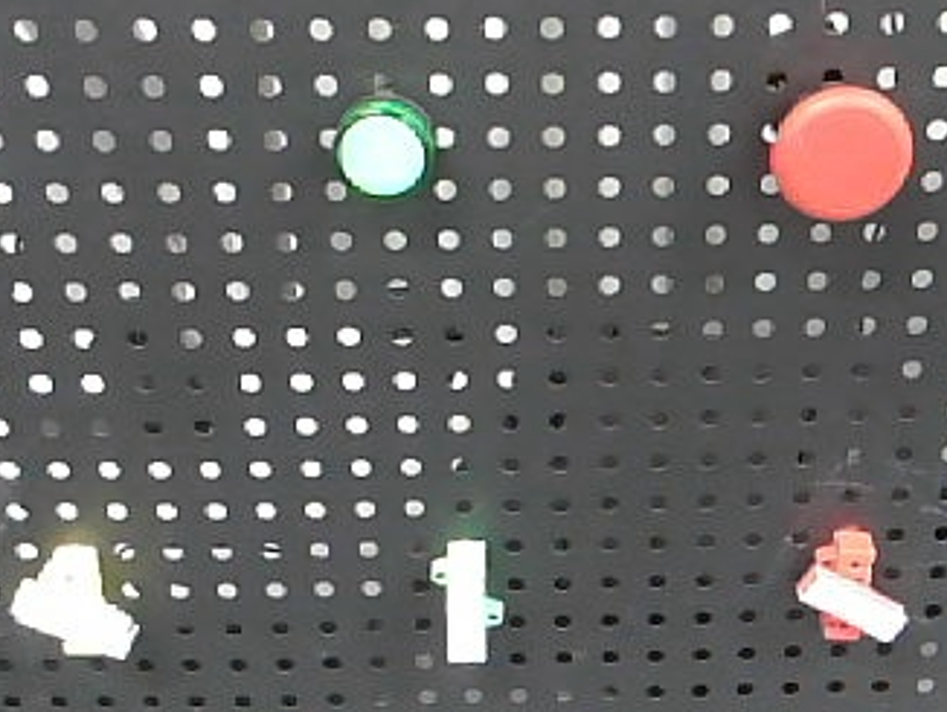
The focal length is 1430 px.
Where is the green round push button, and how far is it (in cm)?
(384, 146), 39.4 cm
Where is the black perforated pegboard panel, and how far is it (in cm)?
(320, 271), 42.2 cm
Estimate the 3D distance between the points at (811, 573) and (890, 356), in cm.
7.9
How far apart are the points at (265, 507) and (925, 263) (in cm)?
22.1
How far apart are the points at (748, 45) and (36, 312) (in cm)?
22.6
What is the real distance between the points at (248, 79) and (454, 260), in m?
0.078
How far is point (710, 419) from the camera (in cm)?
45.1
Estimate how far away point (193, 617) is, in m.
0.481
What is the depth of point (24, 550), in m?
0.472
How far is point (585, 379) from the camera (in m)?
0.445
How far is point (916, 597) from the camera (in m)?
0.484
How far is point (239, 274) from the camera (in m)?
0.420
